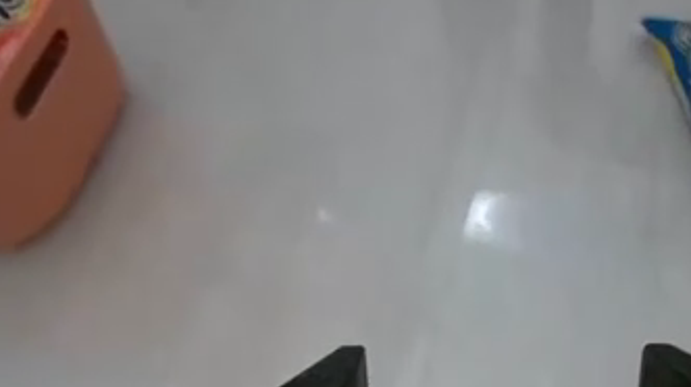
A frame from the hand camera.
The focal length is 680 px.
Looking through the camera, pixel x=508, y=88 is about 338 mm away.
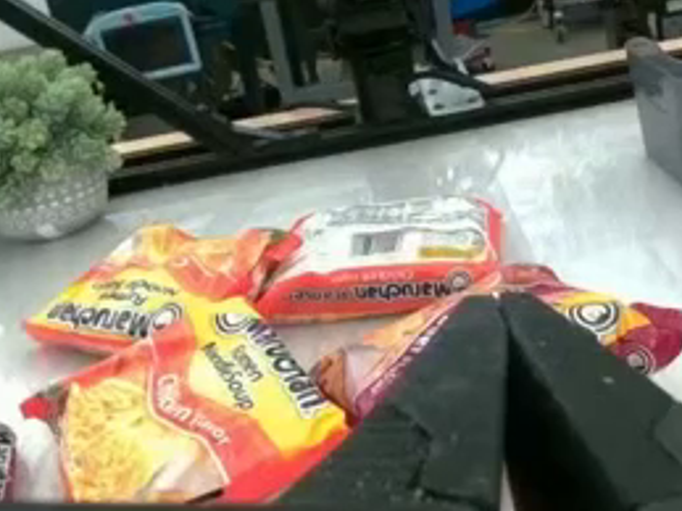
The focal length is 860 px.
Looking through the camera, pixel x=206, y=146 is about 757 mm away.
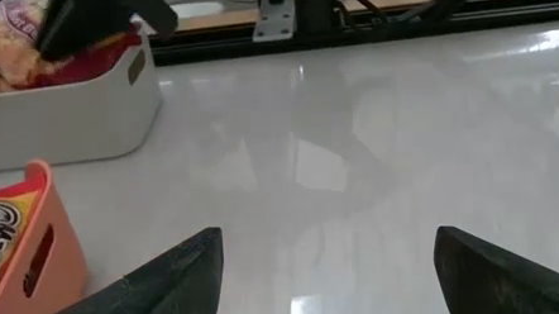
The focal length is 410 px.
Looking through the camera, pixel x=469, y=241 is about 92 mm away.
